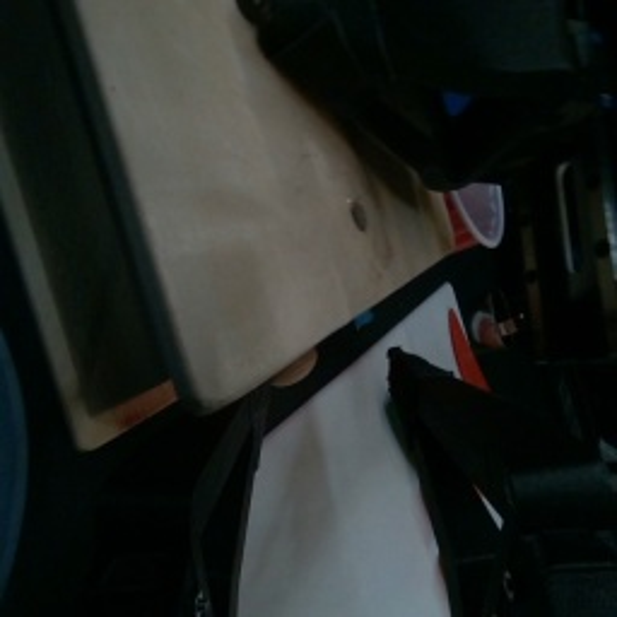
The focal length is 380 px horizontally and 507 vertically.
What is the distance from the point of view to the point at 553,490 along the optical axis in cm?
7.0

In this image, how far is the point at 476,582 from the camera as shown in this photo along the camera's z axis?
98mm

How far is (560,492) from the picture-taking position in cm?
7.0

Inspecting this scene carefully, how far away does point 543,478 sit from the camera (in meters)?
0.071

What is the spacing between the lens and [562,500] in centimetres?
7.0

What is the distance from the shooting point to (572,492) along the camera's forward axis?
70 millimetres

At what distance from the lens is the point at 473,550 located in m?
0.100

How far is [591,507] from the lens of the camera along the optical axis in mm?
70
